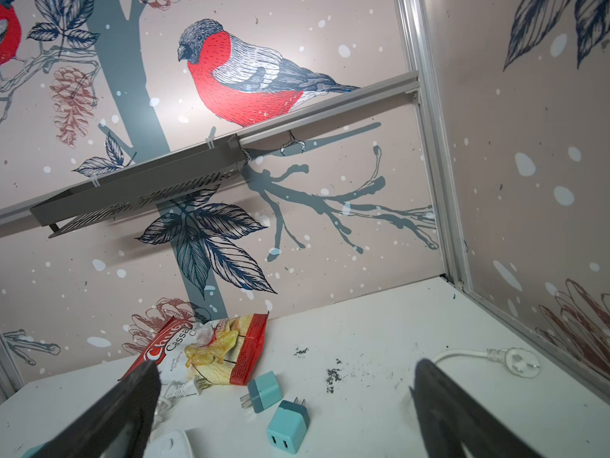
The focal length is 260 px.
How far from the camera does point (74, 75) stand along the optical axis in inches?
21.87

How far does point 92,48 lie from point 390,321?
858 millimetres

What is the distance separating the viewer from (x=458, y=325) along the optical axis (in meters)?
0.46

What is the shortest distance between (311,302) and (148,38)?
2.293 ft

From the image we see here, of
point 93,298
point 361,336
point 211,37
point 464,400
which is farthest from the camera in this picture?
point 93,298

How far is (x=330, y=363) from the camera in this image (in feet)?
1.46

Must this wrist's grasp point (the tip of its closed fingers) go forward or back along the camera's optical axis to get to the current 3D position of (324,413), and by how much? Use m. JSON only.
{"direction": "forward", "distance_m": 0.268}

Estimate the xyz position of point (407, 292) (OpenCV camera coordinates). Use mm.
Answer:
(226, 132, 595)

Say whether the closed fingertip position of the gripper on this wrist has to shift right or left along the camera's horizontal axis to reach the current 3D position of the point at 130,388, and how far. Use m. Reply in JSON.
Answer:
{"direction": "left", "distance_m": 0.045}

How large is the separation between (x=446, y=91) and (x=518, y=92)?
6.95 inches

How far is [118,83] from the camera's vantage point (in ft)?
1.85

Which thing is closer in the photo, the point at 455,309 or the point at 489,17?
the point at 489,17

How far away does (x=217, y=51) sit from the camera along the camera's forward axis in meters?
0.56

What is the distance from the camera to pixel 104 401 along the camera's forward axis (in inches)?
2.69

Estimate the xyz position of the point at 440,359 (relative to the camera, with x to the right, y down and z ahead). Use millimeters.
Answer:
(199, 181, 401)

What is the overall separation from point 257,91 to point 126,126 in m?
0.33

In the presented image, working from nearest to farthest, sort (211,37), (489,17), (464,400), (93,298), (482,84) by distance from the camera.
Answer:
(464,400) < (489,17) < (482,84) < (211,37) < (93,298)

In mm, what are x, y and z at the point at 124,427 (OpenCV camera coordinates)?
(-53, 55, 72)

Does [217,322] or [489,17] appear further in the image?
[217,322]

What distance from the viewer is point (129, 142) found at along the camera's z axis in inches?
23.14

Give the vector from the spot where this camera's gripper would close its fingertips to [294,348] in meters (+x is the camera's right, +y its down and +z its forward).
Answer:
(-0.014, 0.171, 0.415)

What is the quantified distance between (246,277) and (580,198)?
0.59 meters

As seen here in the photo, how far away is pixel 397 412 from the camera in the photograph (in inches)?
13.43

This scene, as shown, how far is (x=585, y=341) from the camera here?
0.38 m

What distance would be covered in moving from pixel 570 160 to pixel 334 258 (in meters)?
0.43

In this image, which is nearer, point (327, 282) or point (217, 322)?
point (217, 322)

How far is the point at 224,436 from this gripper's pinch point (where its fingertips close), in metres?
0.37
